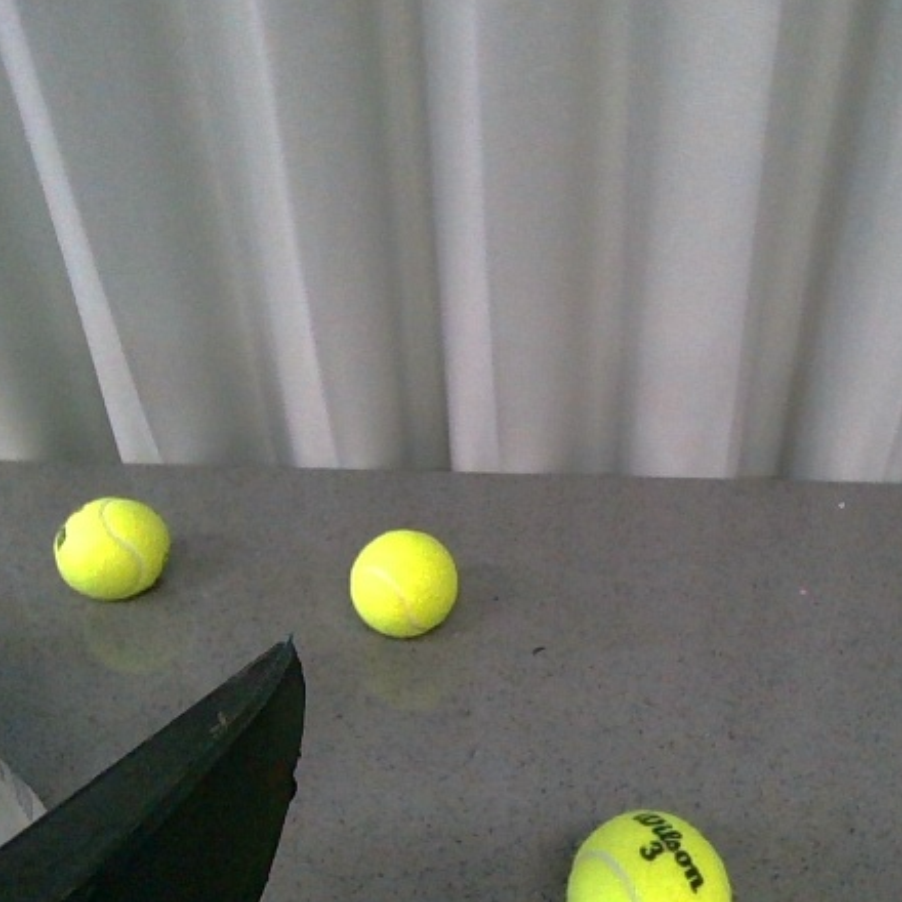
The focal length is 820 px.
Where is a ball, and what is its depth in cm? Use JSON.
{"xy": [648, 880], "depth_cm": 32.2}
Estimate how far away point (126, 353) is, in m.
0.65
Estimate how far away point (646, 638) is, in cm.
53.0
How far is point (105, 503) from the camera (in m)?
0.53
